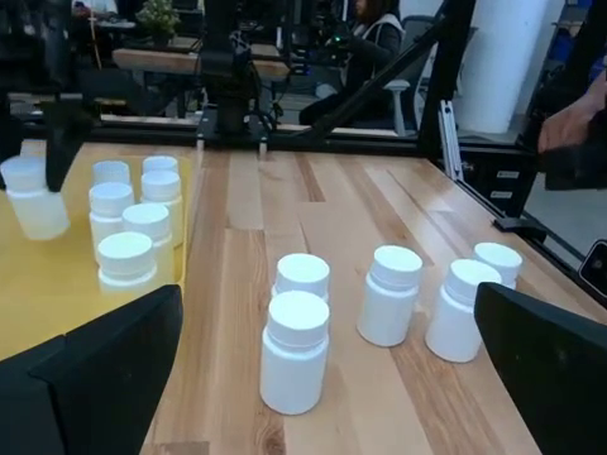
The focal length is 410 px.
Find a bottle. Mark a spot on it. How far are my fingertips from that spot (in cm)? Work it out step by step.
Where the fingertips would meet: at (334, 303), depth ~ 11.0 cm
Bottle: at (34, 202), depth ~ 35.0 cm
Forward = object depth - fingertip depth = 35.0 - 11.0 = 24.0 cm
Right of the fingertips ~ -23.6 cm
Down from the fingertips ~ -4.4 cm
Distance = sqrt(forward**2 + right**2 + down**2) = sqrt(24.0**2 + (-23.6)**2 + (-4.4)**2) = 33.9 cm
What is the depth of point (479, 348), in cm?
32.1
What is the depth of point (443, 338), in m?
0.305
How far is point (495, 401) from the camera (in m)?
0.279
